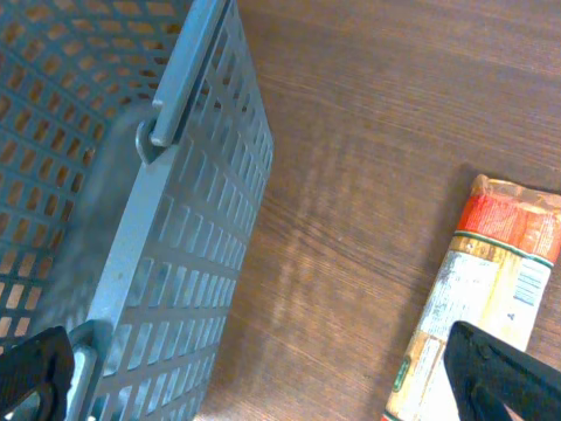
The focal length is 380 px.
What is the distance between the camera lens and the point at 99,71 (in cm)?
42.7

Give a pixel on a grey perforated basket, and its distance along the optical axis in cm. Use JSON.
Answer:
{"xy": [63, 176], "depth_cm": 43.6}

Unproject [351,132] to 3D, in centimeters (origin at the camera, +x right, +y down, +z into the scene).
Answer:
(8.2, -9.1, 45.1)

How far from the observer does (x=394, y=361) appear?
37.5 cm

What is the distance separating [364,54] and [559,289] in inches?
12.96

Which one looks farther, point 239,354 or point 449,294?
point 239,354

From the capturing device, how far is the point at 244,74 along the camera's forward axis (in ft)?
0.894

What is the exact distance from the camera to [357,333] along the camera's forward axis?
38.9 centimetres

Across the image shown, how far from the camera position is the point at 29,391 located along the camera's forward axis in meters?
0.074

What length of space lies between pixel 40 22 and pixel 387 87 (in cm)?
37.0

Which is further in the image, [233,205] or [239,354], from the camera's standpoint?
[239,354]

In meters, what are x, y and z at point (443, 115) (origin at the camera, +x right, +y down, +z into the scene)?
(0.182, -0.107, 0.432)

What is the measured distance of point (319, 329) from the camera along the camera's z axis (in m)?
0.399

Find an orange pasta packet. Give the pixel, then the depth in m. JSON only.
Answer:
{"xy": [494, 291], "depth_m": 0.339}

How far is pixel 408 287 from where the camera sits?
1.280 ft

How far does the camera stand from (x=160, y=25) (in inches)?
13.82

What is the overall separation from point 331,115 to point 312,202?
112 mm

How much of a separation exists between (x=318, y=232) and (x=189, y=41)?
11.39 inches

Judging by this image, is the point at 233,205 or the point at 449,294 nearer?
the point at 233,205
